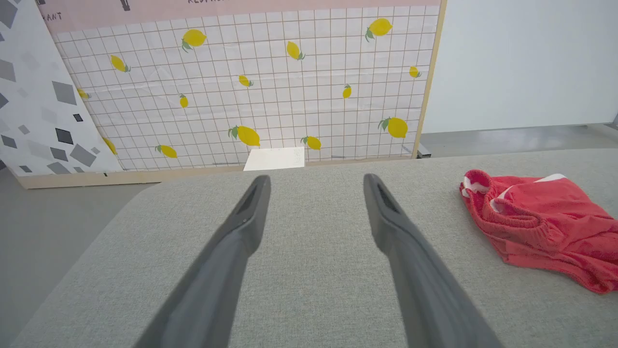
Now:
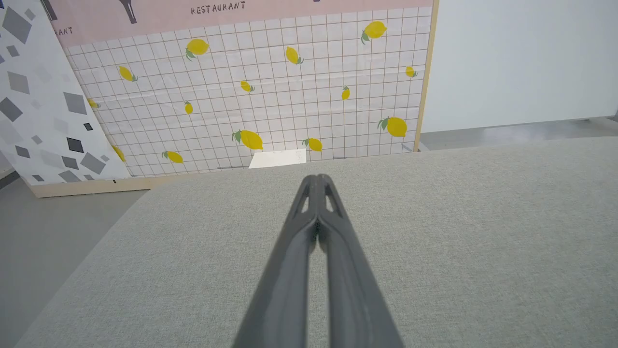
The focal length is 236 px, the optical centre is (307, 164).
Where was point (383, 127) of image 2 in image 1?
[384, 128]
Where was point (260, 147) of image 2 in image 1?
[257, 143]
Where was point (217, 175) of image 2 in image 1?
[213, 178]
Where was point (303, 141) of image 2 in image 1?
[301, 139]
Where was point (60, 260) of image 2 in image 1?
[48, 256]
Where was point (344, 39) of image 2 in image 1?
[348, 35]
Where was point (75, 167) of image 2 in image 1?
[64, 159]
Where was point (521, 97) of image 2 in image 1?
[522, 101]
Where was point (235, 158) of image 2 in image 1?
[231, 154]
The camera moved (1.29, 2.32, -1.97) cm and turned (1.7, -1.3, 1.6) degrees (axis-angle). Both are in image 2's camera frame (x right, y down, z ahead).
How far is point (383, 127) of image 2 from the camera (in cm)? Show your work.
Same point in image 1: (384, 128)
Lens distortion: small
Without the rotation = (384, 128) rotated by (-1.7, 1.3, -1.6) degrees = (389, 133)
Parallax in x = 389 - 383 = 6 px, too small to triangulate
Estimated depth ~ 95.4 cm
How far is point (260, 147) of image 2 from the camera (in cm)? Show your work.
Same point in image 1: (257, 143)
Lens distortion: small
Without the rotation = (257, 143) rotated by (-1.7, 1.3, -1.6) degrees = (262, 151)
Parallax in y = 151 - 147 = 4 px, too small to triangulate
Estimated depth ~ 99.1 cm
